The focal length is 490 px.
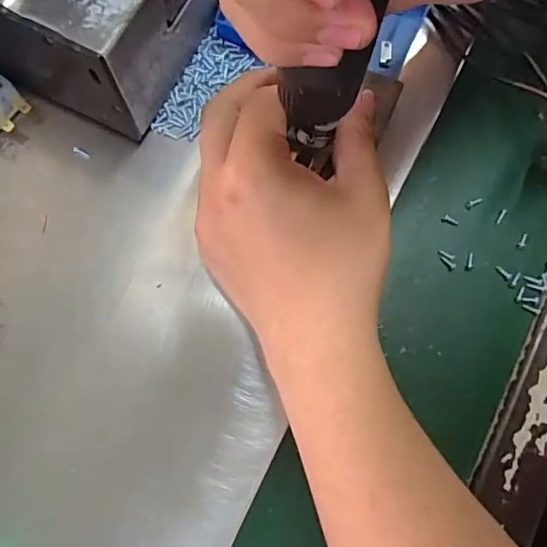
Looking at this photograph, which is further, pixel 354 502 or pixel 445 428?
pixel 445 428

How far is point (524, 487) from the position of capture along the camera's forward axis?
0.267 metres

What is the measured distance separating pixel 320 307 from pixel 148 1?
0.160m

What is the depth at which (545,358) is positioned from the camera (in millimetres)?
284

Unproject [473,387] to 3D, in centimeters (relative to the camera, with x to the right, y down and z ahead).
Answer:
(11.2, 6.4, 28.3)

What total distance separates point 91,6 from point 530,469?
0.317 meters

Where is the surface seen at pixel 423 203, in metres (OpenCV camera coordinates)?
(0.090, -0.042, 0.304)

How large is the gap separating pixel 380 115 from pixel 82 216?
194 millimetres

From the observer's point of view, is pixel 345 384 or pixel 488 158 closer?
pixel 345 384

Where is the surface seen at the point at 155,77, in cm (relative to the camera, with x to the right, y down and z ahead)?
(-6.4, -10.6, 26.1)

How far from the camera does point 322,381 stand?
203 mm

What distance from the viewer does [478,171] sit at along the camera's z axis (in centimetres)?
30.5

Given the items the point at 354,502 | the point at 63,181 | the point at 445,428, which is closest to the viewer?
the point at 354,502

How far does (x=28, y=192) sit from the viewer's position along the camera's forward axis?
0.297m

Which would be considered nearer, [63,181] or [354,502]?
[354,502]

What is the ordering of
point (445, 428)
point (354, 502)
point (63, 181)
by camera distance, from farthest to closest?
1. point (63, 181)
2. point (445, 428)
3. point (354, 502)

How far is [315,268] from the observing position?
0.204 m

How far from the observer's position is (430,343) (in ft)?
0.935

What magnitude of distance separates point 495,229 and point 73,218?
10.35 inches

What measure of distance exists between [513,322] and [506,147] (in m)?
0.105

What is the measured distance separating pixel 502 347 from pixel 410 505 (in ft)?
0.432

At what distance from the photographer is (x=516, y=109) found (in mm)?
303

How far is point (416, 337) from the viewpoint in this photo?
28.5 cm
